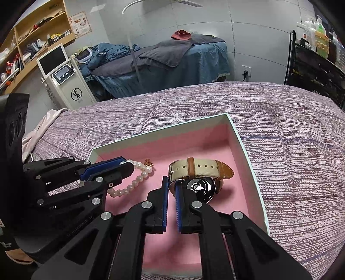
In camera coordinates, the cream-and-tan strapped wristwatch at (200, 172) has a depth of 10.1 centimetres.
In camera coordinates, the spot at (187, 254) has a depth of 9.9 centimetres.
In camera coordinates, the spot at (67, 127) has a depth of 38.3 centimetres.
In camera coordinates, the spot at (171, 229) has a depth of 12.3 centimetres.
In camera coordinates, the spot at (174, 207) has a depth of 14.0 centimetres.
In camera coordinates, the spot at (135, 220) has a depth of 6.3 centimetres.
